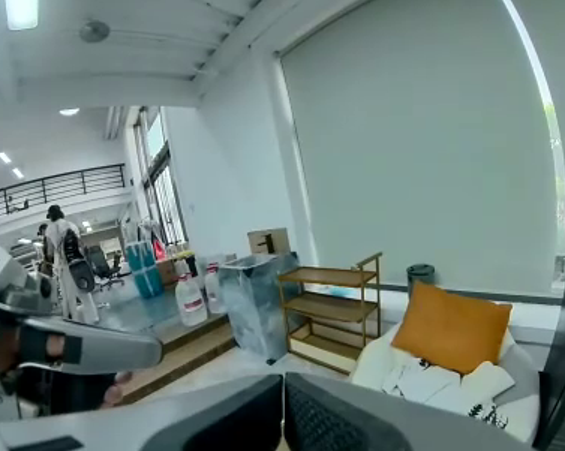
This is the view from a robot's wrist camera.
Q: From the camera, how far is pixel (x=186, y=138)?
A: Looks like 2.94 metres.
Q: Find the distance between pixel (x=200, y=328) and the camera.
A: The depth is 2.00 metres.
Q: As seen in the photo, which lies farther from the camera: pixel (x=197, y=153) or pixel (x=346, y=173)?
A: Looks like pixel (x=197, y=153).
Q: I want to know how far pixel (x=272, y=188) is from the camera.
A: The camera is 1.94 metres from pixel (x=272, y=188).
Q: Depth estimate for pixel (x=387, y=177), please.
A: Approximately 1.42 metres.
Q: How far does pixel (x=197, y=153) sit from pixel (x=215, y=162)?
A: Best guess: 0.47 metres.
